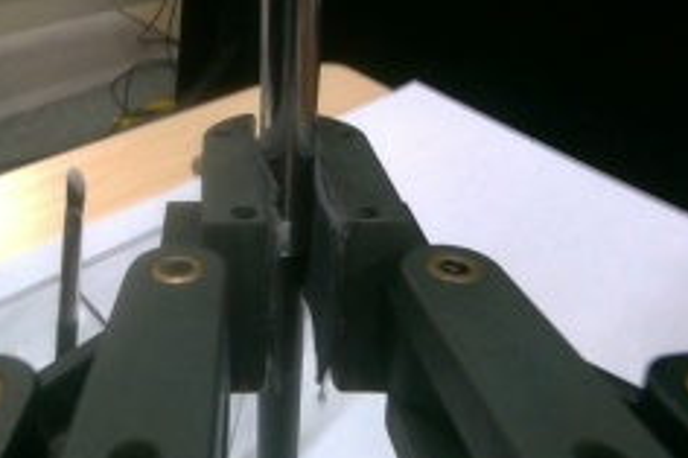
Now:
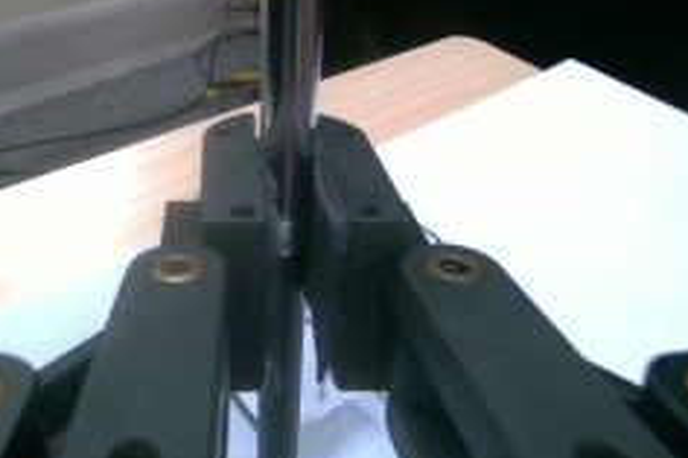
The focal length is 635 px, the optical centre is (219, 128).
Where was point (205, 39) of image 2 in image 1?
[120, 70]
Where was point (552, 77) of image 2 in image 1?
[402, 96]
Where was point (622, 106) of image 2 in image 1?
[453, 119]
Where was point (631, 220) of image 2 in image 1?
[447, 208]
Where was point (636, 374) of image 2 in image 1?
hidden
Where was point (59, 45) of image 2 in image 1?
out of view
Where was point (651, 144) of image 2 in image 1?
[471, 149]
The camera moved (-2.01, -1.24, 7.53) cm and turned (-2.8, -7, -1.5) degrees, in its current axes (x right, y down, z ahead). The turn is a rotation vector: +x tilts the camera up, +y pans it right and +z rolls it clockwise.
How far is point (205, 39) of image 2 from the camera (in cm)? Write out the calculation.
Match in image 1: (120, 70)
Lens distortion: small
With the camera's turn undone = (120, 70) rotated by (2.8, 7, 1.5) degrees = (200, 38)
Disparity in x = 200 - 205 = -5 px, too small to triangulate
Estimated depth ≈ 199.2 cm
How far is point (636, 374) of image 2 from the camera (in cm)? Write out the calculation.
Match in image 1: hidden, so can't triangulate
Estimated depth ≈ 28.2 cm
